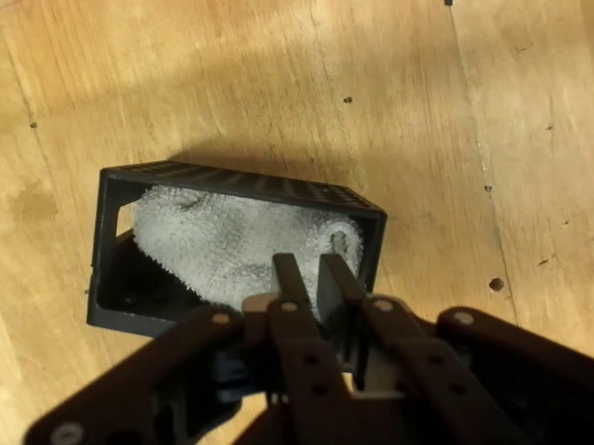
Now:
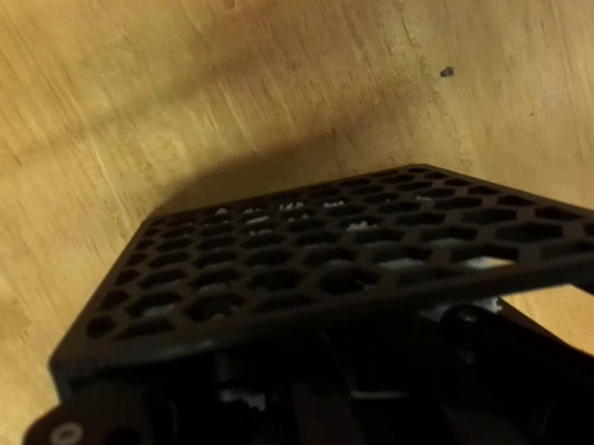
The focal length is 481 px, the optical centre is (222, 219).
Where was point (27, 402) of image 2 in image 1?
[44, 264]
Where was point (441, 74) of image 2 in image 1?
[344, 100]
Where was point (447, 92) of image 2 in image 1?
[347, 112]
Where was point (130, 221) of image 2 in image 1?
[133, 159]
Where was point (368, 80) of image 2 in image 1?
[296, 96]
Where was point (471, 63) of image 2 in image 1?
[364, 97]
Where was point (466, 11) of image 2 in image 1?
[364, 63]
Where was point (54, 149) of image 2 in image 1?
[96, 104]
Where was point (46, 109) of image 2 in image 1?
[97, 78]
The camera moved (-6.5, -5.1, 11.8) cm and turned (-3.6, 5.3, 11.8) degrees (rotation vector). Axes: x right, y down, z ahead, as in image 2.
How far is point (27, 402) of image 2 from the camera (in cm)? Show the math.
In image 1: (44, 264)
Lens distortion: small
With the camera's turn undone = (44, 264) rotated by (3.6, -5.3, -11.8) degrees = (4, 276)
Disparity in y = 276 - 402 = -126 px
Pixels from centre = 276 - 219 = 57 px
Depth = (focal length · move down - pixels from centre · move ahead) / disparity = (481 · (-5.1) - 57 · 11.8) / (-126) = (-2453.1 - 672.6) / (-126) = -3125.7 / (-126) = 24.8 cm
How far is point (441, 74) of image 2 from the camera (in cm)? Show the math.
In image 1: (344, 100)
Lens distortion: small
With the camera's turn undone = (344, 100) rotated by (3.6, -5.3, -11.8) degrees = (270, 52)
Disparity in x = 270 - 441 = -171 px
Pixels from centre = 270 - 222 = 48 px
Depth = (focal length · move right - pixels from centre · move ahead) / disparity = (481 · (-6.5) - 48 · 11.8) / (-171) = (-3126.5 - 566.4) / (-171) = -3692.9 / (-171) = 21.6 cm
